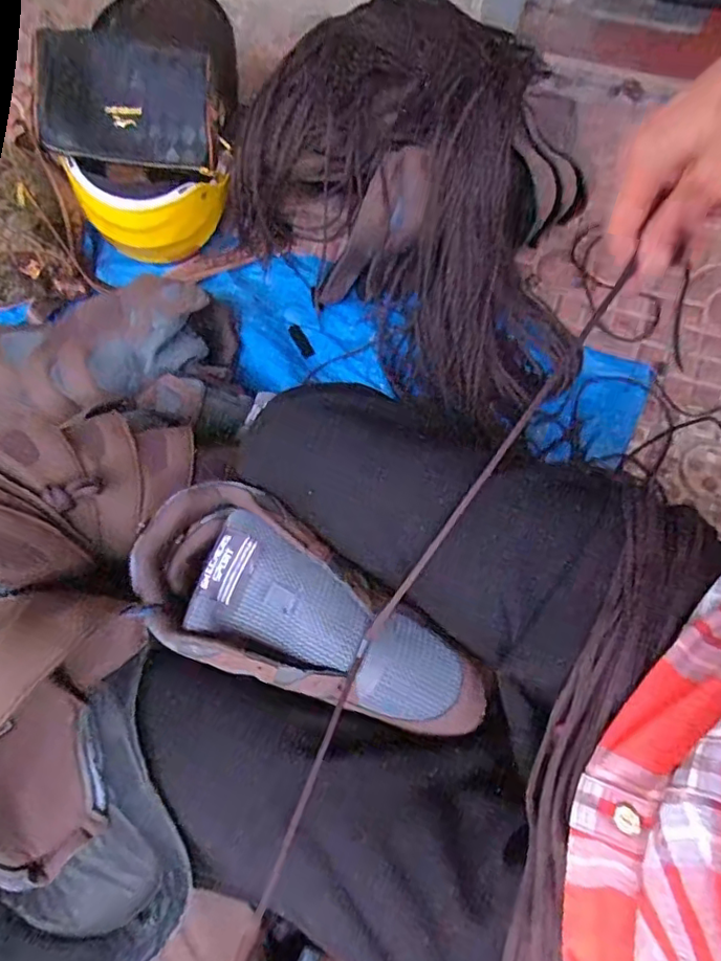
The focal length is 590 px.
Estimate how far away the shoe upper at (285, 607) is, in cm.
37.1
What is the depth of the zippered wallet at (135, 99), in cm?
74.7
